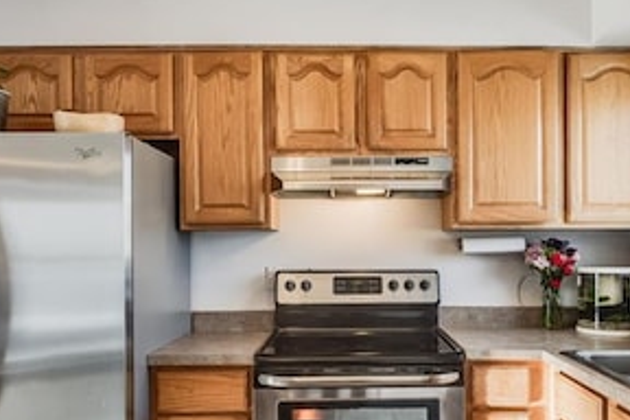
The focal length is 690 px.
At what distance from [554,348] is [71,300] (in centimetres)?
171

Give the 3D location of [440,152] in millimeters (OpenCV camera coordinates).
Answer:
(530, -238, 2880)

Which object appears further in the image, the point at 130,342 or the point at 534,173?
the point at 534,173

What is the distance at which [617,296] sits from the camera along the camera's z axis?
292cm

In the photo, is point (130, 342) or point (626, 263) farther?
point (626, 263)

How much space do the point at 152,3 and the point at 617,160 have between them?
2.08 metres

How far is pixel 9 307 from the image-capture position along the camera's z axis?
231 cm

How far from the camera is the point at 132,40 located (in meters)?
3.00

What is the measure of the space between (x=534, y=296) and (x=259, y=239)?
130cm

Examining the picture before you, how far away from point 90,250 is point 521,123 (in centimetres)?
177

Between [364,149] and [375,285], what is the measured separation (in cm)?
62

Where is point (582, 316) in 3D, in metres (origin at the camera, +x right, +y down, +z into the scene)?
(1.19, 0.47, 2.98)

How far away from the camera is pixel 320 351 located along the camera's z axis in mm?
2616

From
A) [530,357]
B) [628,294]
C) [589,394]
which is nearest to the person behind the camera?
[589,394]

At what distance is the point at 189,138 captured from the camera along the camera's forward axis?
291 cm

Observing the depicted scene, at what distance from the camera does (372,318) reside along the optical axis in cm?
307

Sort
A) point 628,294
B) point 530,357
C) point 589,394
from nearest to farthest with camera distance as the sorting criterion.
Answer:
point 589,394 → point 530,357 → point 628,294

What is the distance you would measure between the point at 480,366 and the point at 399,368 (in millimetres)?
323

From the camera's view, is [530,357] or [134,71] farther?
[134,71]

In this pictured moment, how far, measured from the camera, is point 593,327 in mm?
2883

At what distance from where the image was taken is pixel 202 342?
9.32ft

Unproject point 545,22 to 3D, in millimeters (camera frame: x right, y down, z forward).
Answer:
(981, -787, 2918)

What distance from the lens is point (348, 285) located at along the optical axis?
3.07m
